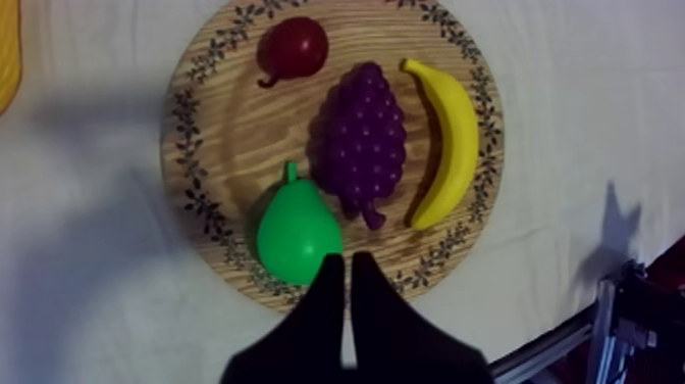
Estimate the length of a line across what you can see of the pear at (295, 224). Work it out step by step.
Physical span ≈ 6.7 cm
Edges: (259, 256), (324, 201)
Span in the image = sqrt((324 - 259)^2 + (256 - 201)^2) = 85 px
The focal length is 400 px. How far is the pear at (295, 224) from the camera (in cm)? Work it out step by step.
Distance = focal length * physical span / span in the image = 400 * 6.7 / 85 = 31.5 cm
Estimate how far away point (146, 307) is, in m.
0.315
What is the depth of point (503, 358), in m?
0.451
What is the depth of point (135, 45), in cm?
28.8
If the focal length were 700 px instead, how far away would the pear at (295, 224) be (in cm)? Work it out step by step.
Distance = focal length * physical span / span in the image = 700 * 6.7 / 85 = 55.2 cm
